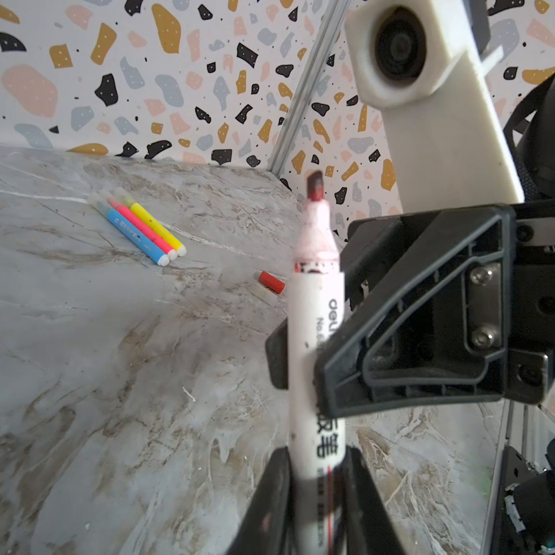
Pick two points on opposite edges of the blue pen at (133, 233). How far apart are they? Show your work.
Physical size ≈ 13.7 cm
Edge pixels: (89, 194), (167, 263)
Size in the image = √((167 − 89)² + (263 − 194)²) = 104 px
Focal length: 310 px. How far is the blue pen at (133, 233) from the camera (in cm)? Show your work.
Distance = focal length × physical size ÷ size in the image = 310 × 13.7 ÷ 104 = 40.8 cm
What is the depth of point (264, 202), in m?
0.660
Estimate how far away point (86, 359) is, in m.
0.275
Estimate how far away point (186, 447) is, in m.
0.265
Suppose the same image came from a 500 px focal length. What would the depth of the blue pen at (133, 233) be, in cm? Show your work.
Distance = focal length × physical size ÷ size in the image = 500 × 13.7 ÷ 104 = 65.9 cm
